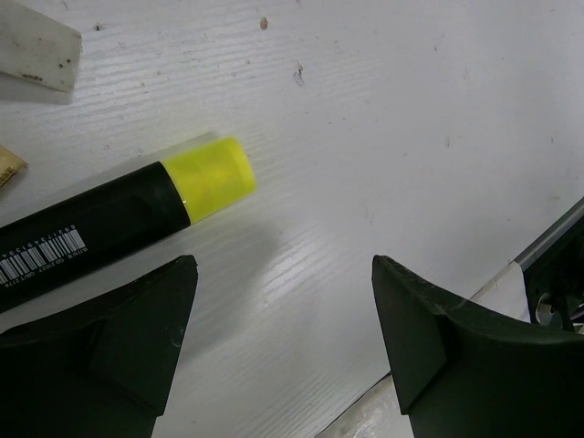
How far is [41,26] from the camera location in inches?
4.26

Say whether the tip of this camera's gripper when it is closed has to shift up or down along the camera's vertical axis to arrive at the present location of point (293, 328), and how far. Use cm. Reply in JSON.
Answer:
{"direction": "down", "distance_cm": 3.6}

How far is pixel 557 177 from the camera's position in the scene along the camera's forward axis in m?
0.322

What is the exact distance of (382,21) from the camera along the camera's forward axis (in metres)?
0.202

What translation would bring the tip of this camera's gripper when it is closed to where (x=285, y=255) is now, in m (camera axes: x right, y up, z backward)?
(0.001, 0.001, -0.026)

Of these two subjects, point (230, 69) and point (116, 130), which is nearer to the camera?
point (116, 130)

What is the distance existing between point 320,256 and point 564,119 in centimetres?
29.2

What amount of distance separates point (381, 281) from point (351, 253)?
0.065 m

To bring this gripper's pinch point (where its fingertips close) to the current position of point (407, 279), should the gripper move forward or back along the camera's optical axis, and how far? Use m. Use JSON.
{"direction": "back", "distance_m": 0.039}

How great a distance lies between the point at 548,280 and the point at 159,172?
13.22 inches

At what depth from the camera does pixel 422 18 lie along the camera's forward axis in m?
0.219

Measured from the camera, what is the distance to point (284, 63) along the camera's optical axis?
170mm

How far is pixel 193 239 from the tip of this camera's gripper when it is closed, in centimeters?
3.8

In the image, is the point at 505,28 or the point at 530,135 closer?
the point at 505,28

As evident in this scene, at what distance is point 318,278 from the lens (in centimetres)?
18.6

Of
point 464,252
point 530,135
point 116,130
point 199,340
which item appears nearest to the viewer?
point 116,130

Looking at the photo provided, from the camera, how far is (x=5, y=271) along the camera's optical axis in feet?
0.357

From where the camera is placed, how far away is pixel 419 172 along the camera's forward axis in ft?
0.731

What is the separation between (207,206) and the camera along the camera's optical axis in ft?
0.460

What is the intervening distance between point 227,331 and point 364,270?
8.4cm

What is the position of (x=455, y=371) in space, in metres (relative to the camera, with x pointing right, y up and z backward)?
(0.033, -0.030, -0.072)

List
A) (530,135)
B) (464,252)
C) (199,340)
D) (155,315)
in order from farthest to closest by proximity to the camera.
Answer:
(530,135)
(464,252)
(199,340)
(155,315)

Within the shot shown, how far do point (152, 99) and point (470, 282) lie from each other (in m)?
0.236

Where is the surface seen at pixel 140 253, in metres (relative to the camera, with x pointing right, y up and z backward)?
(-0.060, -0.011, -0.140)

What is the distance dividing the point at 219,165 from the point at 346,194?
7.8cm

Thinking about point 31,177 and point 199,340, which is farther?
point 199,340

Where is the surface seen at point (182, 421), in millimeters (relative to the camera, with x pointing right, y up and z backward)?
(-48, -84, -152)
